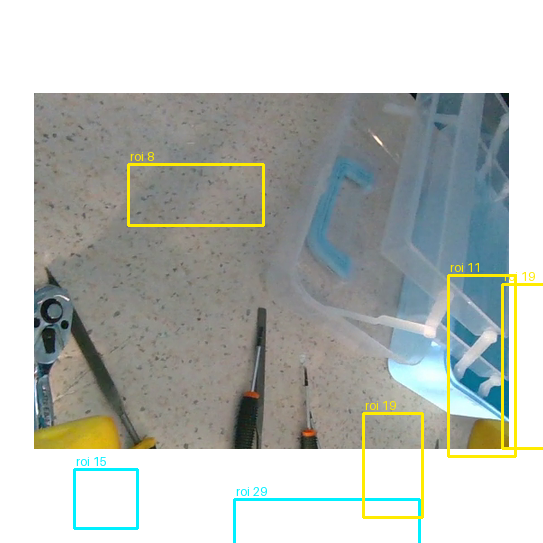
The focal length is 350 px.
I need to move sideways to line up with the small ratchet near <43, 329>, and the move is 0.128 m left.
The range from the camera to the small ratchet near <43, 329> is 0.178 m.
